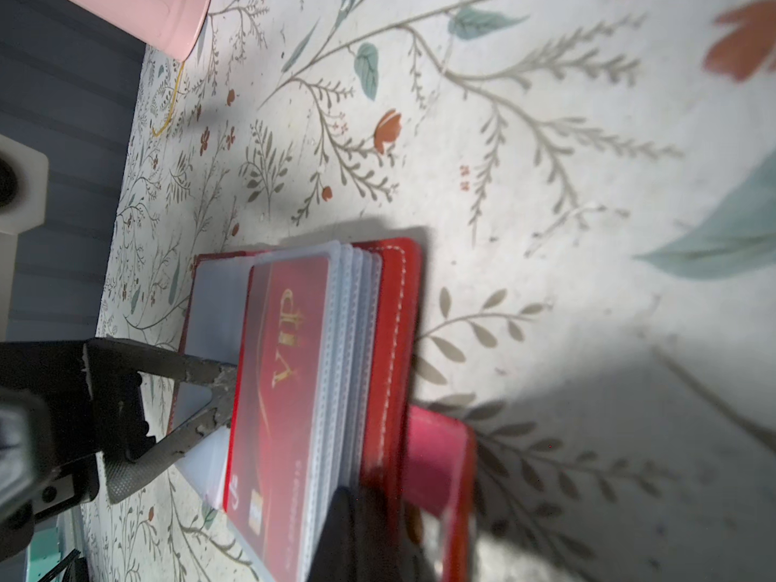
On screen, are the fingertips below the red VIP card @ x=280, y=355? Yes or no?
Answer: yes
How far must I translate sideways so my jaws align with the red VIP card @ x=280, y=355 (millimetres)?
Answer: 24 millimetres to the left
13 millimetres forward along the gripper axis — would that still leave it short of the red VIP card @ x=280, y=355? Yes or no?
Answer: yes
